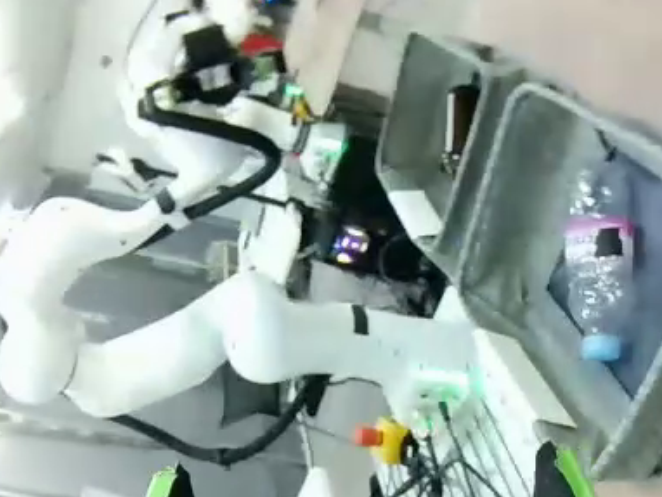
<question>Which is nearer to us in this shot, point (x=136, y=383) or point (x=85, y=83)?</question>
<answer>point (x=136, y=383)</answer>
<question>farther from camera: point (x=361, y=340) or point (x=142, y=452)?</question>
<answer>point (x=142, y=452)</answer>
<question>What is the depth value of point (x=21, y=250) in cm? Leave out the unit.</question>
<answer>73.1</answer>
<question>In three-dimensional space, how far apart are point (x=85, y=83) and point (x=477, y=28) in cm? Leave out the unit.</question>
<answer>459.1</answer>
